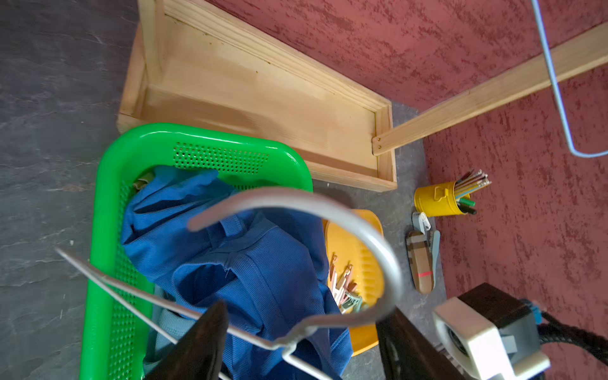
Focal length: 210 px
How far away along the pointing direction is the basket seen at (252, 162) from the gripper fingertips?
A: 45mm
B: 81mm
C: 148mm
D: 271mm
Answer: D
How far must the arm move sideways so the gripper is aligned with the basket seen at (252, 162)?
A: left by 82mm
B: right by 82mm
Answer: A
How far sideways must you move the gripper to be aligned with the yellow tray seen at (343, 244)?
A: right by 95mm
B: left by 95mm
Answer: A
